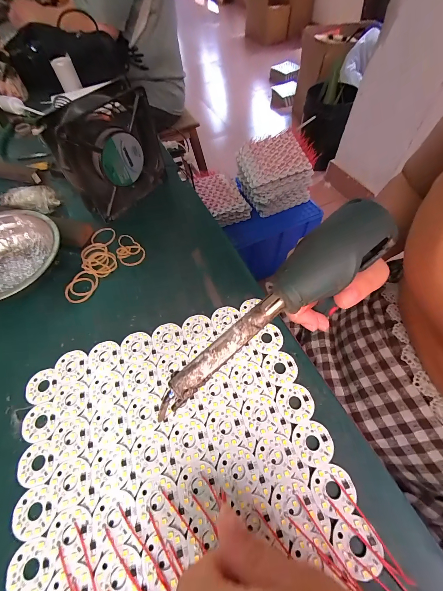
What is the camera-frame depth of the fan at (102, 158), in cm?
32.3
